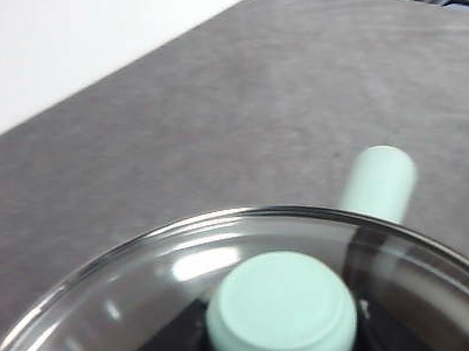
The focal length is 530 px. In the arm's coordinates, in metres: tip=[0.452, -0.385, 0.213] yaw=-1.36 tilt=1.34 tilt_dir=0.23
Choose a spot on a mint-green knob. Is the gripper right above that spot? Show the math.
Mint-green knob: at (282, 315)
Going straight down, the gripper lands at: (288, 307)
Offset right in the image ~ 0.000 m
Offset up in the image ~ -0.013 m
Image right, in the arm's axes = (cos(yaw), sin(yaw)) = (cos(-1.36), sin(-1.36)) = (0.209, -0.978)
Image up, in the arm's axes = (-sin(yaw), cos(yaw)) = (0.978, 0.209)
Move = offset right * image right + offset up * image up = 0.000 * (0.209, -0.978) + (-0.013) * (0.978, 0.209) = (-0.013, -0.003) m
Goal = tip + move = (0.452, -0.385) + (-0.013, -0.003) = (0.439, -0.388) m
Distance to move = sqrt((-0.013)**2 + (-0.003)**2) = 0.013 m
Lined up (within 0.02 m)? 0.013 < 0.02, so yes
